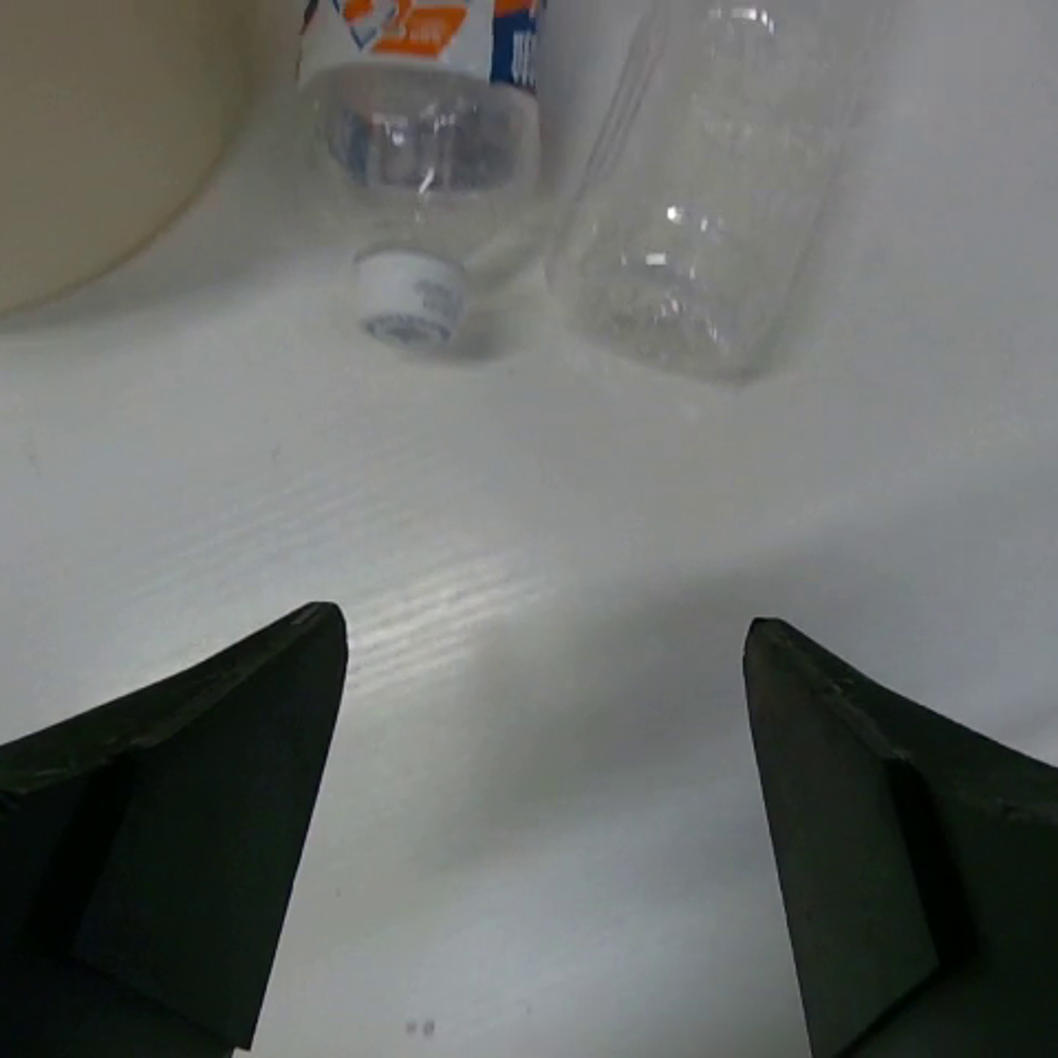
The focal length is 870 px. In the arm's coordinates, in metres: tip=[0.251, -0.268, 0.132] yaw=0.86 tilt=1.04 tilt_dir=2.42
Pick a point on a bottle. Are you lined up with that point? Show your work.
Bottle: pixel (415, 87)
Spot straight below the gripper: (549, 650)
Gap right in the picture ≈ -0.035 m
Gap up in the picture ≈ 0.142 m
Picture right, in the arm's axes = (cos(yaw), sin(yaw)) = (cos(0.86), sin(0.86)) = (0.652, 0.758)
Picture up, in the arm's axes = (-sin(yaw), cos(yaw)) = (-0.758, 0.652)
Move = gap right × picture right + gap up × picture up = -0.035 × (0.652, 0.758) + 0.142 × (-0.758, 0.652) = (-0.130, 0.066) m
Target = tip + move = (0.251, -0.268) + (-0.130, 0.066) = (0.121, -0.202) m
Distance to move = √((-0.130)² + 0.066²) = 0.146 m
Lined up (within 0.02 m)? 0.146 ≥ 0.02, so no
